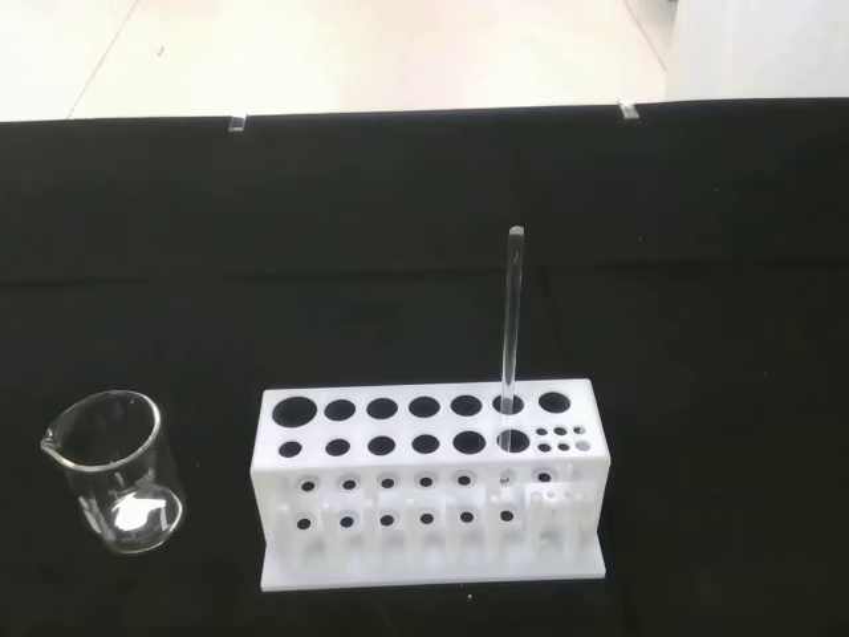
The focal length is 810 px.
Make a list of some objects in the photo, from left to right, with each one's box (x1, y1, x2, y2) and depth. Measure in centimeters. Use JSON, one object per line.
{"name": "glass beaker", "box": [41, 390, 184, 555], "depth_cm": 56.4}
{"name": "white test tube rack", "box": [251, 380, 610, 591], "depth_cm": 55.0}
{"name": "glass stirring rod", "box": [500, 226, 524, 450], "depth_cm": 42.6}

